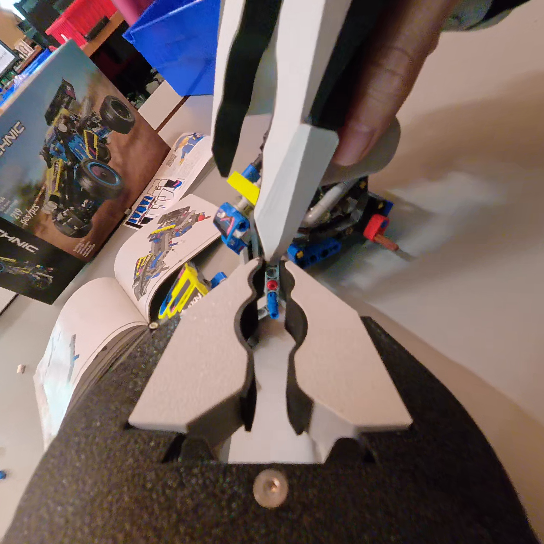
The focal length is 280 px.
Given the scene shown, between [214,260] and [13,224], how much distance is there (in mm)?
233

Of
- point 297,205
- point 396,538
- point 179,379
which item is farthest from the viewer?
point 297,205

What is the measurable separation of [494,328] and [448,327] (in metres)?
0.019

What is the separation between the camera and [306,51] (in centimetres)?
8.5

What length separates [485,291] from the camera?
0.465 ft

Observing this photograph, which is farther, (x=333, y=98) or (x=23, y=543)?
(x=333, y=98)

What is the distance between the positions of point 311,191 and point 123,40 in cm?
190.4

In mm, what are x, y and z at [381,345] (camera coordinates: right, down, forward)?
(33, 22, 84)

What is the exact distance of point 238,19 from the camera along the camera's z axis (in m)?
0.128

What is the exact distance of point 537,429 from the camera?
0.353 feet

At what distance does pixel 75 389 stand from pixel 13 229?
200 millimetres

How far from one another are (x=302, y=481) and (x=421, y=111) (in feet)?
0.861

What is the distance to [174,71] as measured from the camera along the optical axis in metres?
0.460

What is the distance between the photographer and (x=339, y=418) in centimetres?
6.3

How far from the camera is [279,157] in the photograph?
0.342ft

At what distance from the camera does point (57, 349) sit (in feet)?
0.888

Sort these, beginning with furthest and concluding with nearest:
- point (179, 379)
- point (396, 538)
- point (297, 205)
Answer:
point (297, 205), point (179, 379), point (396, 538)

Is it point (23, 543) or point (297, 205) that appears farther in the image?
point (297, 205)

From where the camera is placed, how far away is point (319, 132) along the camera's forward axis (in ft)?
0.307

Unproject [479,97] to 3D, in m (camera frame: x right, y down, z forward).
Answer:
(0.145, -0.120, 0.207)

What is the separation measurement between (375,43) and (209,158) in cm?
27.0

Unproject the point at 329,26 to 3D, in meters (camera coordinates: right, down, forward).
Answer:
(0.015, -0.063, 0.079)
